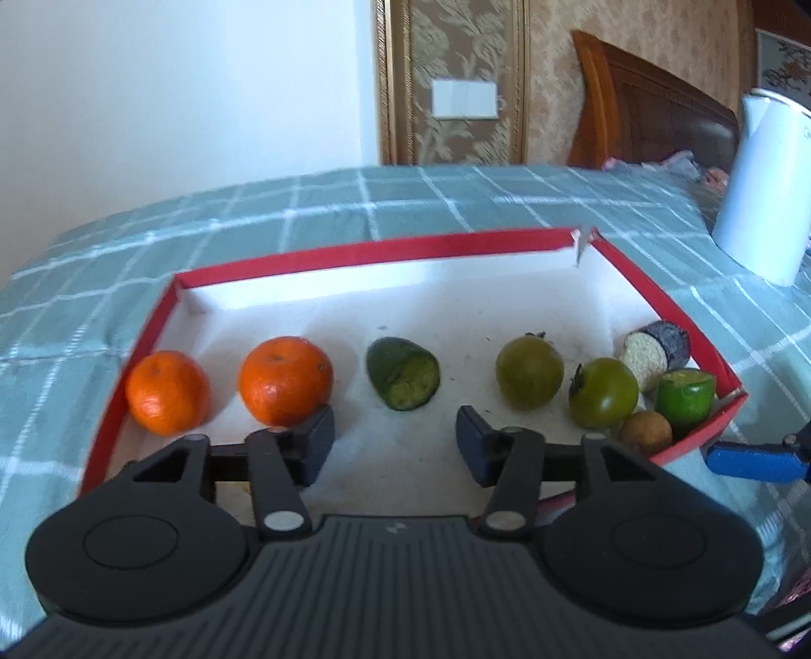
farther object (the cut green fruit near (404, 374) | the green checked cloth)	The green checked cloth
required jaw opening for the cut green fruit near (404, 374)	3.2 cm
